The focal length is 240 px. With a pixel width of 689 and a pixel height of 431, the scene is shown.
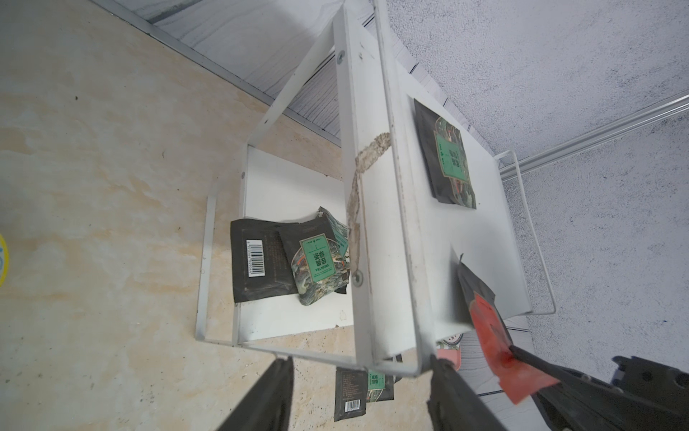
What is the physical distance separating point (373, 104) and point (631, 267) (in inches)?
31.44

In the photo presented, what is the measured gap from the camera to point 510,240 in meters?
0.28

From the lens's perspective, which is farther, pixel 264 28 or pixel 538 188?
pixel 538 188

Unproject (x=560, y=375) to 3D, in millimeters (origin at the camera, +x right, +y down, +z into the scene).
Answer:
(115, 76, 134)

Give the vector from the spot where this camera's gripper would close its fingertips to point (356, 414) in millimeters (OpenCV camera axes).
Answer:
(6, 287, 372)

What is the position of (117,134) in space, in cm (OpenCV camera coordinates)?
(-31.4, -11.8, 32.2)

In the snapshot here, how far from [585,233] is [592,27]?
46.0 centimetres

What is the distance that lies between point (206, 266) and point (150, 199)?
11.1 cm

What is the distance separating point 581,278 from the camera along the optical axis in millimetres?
636

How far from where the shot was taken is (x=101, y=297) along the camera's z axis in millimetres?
278

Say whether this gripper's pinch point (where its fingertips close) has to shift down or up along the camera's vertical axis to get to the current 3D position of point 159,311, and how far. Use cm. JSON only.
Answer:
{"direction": "down", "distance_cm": 4.9}

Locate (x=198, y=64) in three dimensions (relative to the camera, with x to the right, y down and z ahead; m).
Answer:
(-0.268, -0.265, 0.417)

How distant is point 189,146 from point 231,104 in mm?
118

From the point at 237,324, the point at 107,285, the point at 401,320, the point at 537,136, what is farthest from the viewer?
the point at 537,136

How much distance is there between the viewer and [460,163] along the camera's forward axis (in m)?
0.21

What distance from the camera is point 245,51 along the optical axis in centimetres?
41.9

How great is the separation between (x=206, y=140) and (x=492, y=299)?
45.0 cm

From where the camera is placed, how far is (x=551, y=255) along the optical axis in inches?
27.22

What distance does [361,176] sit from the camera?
0.411ft

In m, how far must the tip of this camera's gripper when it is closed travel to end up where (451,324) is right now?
0.08

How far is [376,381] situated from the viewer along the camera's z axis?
1.663 feet

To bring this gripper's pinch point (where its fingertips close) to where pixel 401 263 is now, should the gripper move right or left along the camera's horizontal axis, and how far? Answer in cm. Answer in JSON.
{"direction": "right", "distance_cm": 2.5}

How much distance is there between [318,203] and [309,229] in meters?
0.05

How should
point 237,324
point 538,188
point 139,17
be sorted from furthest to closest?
point 538,188
point 139,17
point 237,324

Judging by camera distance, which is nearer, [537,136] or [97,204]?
[97,204]

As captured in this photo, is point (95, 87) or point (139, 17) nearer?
point (95, 87)

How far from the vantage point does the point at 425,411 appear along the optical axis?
61.0 centimetres
